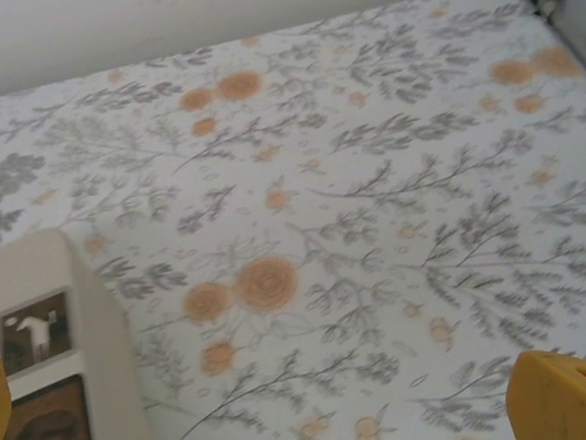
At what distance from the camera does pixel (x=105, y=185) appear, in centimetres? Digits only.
39.5
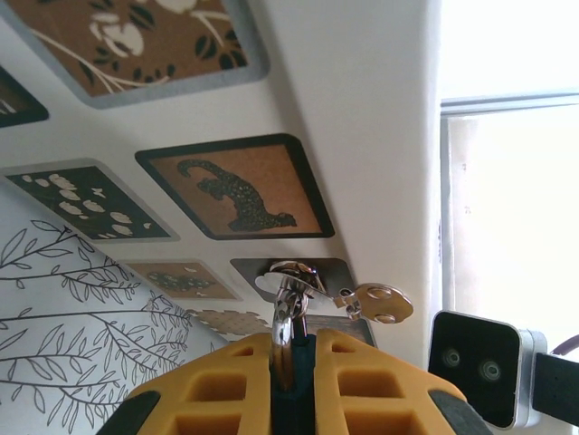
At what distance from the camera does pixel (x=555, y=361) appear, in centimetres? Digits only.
14.0
